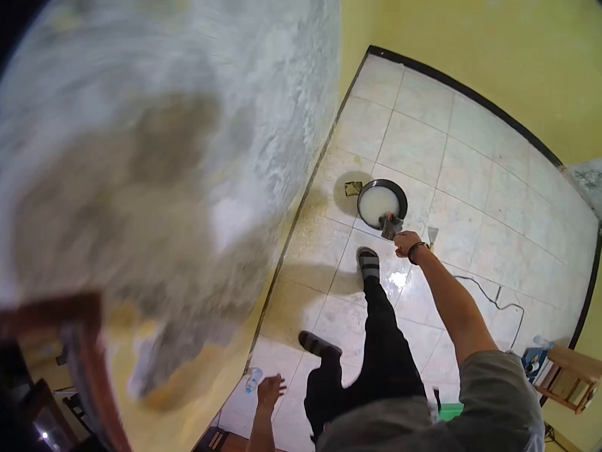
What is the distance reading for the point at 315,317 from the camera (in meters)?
1.229

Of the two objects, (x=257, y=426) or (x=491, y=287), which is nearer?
(x=257, y=426)

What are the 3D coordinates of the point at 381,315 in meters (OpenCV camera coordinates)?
(0.280, 0.318, 0.743)

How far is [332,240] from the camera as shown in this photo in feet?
4.056

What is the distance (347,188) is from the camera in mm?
1233

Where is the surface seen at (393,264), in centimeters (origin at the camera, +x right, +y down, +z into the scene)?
(51.0, 21.2, 119.5)

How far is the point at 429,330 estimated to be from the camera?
1096 mm

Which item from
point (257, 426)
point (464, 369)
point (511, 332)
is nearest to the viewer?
point (464, 369)

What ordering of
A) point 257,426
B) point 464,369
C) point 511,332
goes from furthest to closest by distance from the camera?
point 511,332, point 257,426, point 464,369

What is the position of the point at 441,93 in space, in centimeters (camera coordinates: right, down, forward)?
(90.1, -88.8, 113.8)

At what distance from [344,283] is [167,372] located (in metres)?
1.019

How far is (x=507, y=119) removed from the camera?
1.035 meters

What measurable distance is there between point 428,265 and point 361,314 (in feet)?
2.644

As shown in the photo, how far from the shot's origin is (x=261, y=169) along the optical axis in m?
0.537

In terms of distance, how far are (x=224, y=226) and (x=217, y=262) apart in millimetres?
82

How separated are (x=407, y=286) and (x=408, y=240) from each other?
0.727 meters

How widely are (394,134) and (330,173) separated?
1.498ft

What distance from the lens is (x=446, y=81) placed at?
1119 millimetres

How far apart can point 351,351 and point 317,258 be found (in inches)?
23.82

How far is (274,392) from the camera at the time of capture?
529 millimetres

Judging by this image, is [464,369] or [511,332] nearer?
[464,369]

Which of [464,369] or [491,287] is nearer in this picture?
[464,369]

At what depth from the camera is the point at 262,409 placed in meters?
0.474
